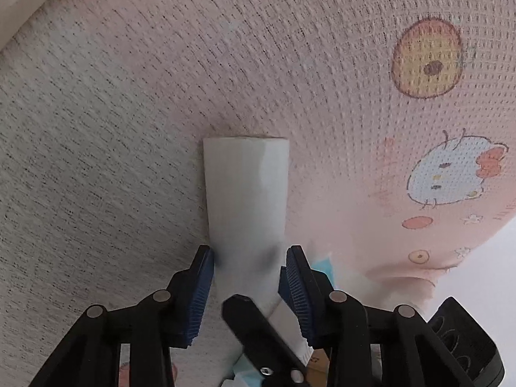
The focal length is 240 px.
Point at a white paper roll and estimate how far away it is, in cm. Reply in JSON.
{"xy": [245, 171], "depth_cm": 10.6}
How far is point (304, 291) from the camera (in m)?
0.08
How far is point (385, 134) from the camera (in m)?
0.18
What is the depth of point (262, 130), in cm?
14.8
